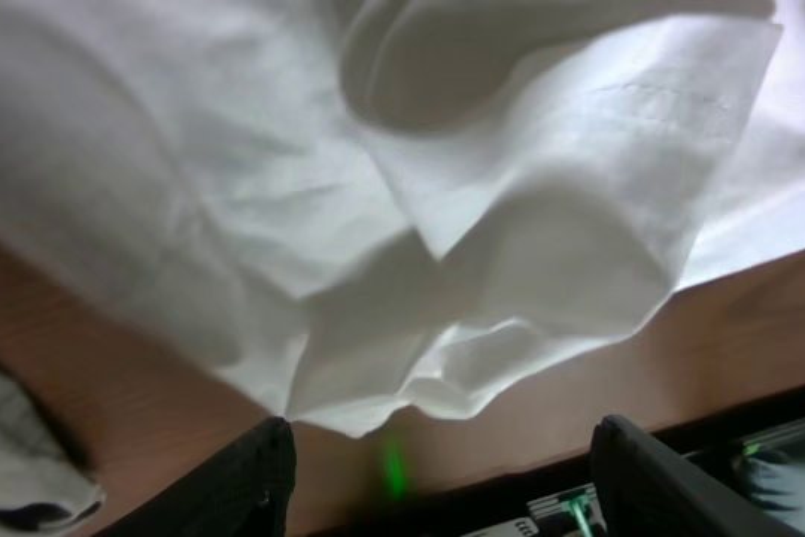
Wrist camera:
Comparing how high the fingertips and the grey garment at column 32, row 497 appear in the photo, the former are higher.
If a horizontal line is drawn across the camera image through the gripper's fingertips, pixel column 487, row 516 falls below it.
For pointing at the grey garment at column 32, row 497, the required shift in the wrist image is down.
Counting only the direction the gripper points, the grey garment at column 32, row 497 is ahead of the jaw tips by 6 cm.
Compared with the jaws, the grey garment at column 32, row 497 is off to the left.
